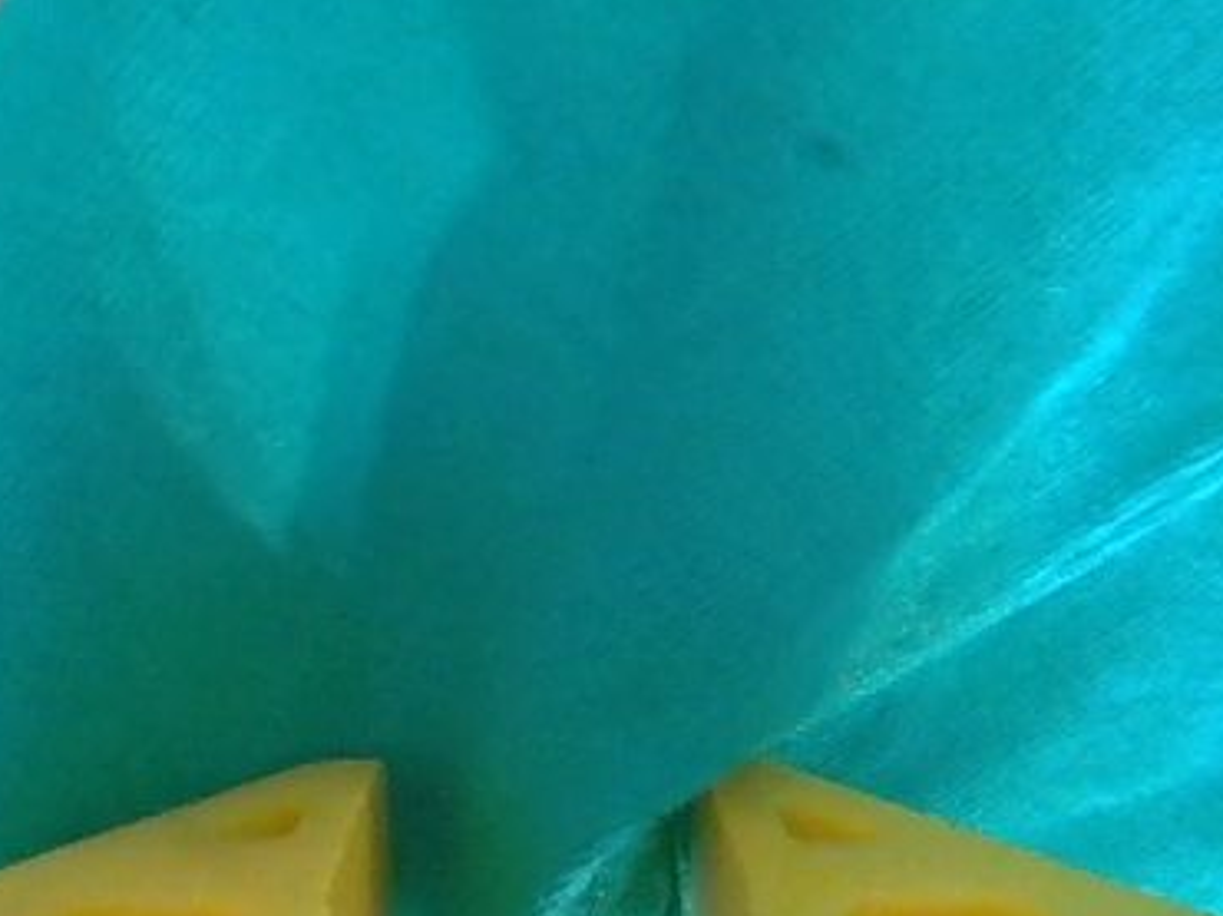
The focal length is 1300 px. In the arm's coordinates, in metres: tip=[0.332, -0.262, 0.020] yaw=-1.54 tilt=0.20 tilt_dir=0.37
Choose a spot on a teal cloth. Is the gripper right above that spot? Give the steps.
Teal cloth: at (738, 157)
Spot straight below the gripper: (540, 830)
Gap right in the picture ~ 0.013 m
Gap up in the picture ~ 0.049 m
Picture right, in the arm's axes = (cos(yaw), sin(yaw)) = (cos(-1.54), sin(-1.54)) = (0.031, -1.000)
Picture up, in the arm's axes = (-sin(yaw), cos(yaw)) = (1.000, 0.031)
Move = gap right * picture right + gap up * picture up = 0.013 * (0.031, -1.000) + 0.049 * (1.000, 0.031) = (0.049, -0.011) m
New position = tip + move = (0.332, -0.262) + (0.049, -0.011) = (0.381, -0.273) m
Length of the move = sqrt(0.049**2 + (-0.011)**2) = 0.050 m
Lined up (within 0.02 m)? 0.050 >= 0.02, so no
